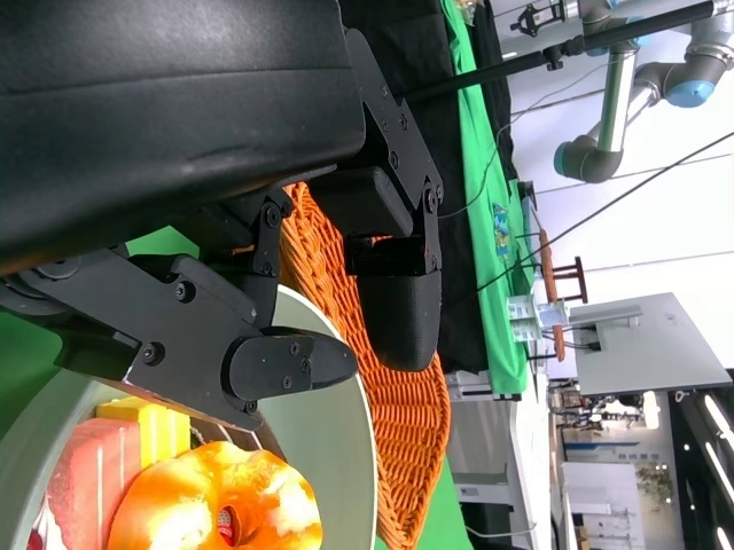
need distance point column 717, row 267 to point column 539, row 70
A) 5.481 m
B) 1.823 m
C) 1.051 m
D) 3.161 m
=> C)
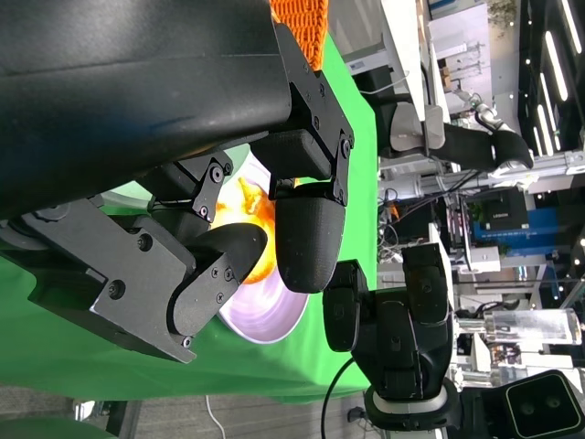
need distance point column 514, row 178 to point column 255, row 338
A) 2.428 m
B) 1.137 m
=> A)
